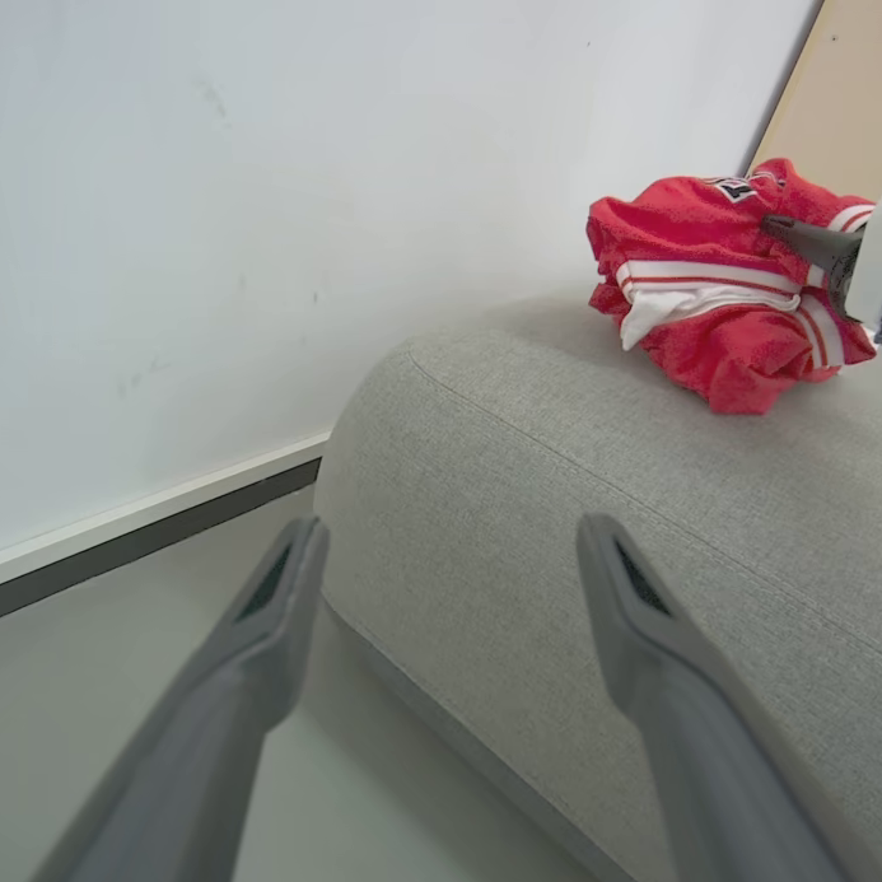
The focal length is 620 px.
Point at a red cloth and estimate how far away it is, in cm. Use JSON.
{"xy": [721, 294], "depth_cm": 39.2}
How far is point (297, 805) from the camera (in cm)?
49.0
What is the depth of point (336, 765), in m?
0.523
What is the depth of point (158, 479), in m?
0.620
